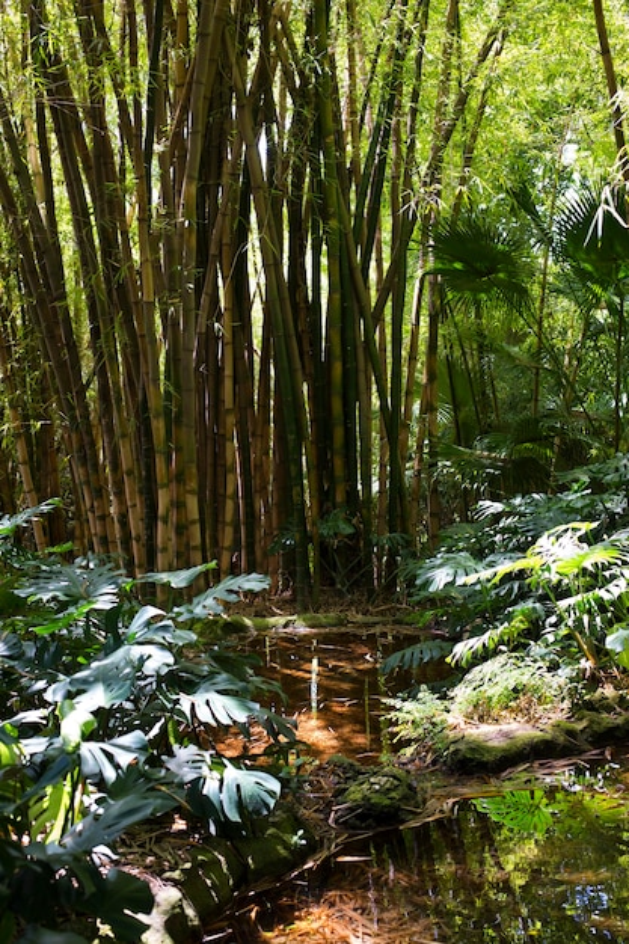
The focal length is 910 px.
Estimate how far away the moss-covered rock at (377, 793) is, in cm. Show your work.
Endpoints: (332, 809), (421, 797)
Actual size ≈ 16.0 cm
Size in the image = √((421 − 332)² + (809 − 797)²) = 90 px
Depth = focal length × actual size / size in the image = 910 × 16.0 / 90 = 161.8 cm
